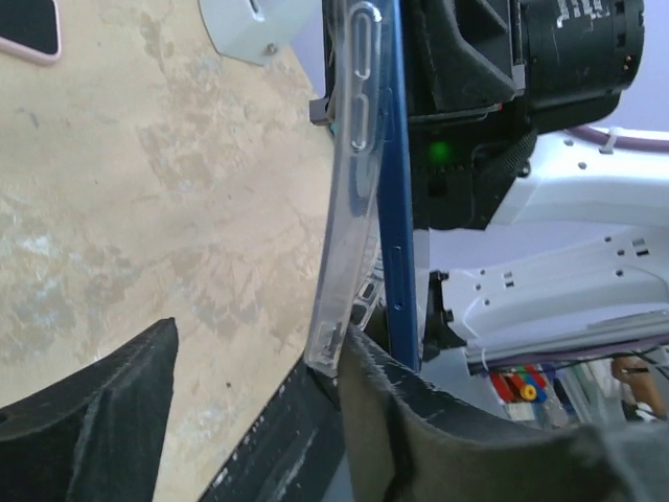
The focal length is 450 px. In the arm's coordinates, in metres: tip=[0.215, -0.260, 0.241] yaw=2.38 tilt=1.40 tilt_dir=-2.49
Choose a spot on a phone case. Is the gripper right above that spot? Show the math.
Phone case: pixel (348, 188)
Spot straight below the gripper: (254, 328)
Gap right in the image ~ -0.019 m (measured in the arm's xy plane; from this camera angle, the point appears right of the landing spot)
Gap up in the image ~ 0.017 m
Image right, in the arm's axes = (cos(yaw), sin(yaw)) = (cos(2.38), sin(2.38)) = (-0.724, 0.690)
Image up, in the arm's axes = (-sin(yaw), cos(yaw)) = (-0.690, -0.724)
Move = gap right * image right + gap up * image up = -0.019 * (-0.724, 0.690) + 0.017 * (-0.690, -0.724) = (0.002, -0.025) m
Goal = tip + move = (0.215, -0.260) + (0.002, -0.025) = (0.217, -0.285) m
Length of the move = sqrt(0.002**2 + (-0.025)**2) = 0.025 m
Lined up (within 0.02 m)? 0.025 >= 0.02, so no
